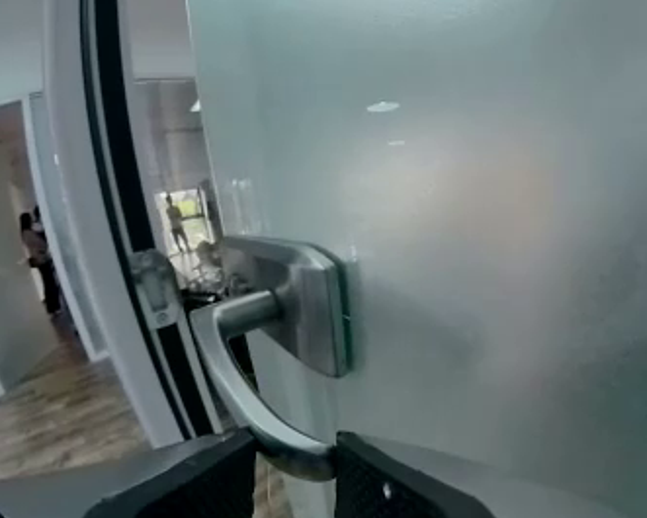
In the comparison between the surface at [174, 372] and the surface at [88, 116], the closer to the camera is the surface at [88, 116].
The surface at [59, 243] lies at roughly 1.700 m from the camera.
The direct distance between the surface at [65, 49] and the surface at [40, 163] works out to 2.365 m.
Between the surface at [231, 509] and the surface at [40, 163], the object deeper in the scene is the surface at [40, 163].
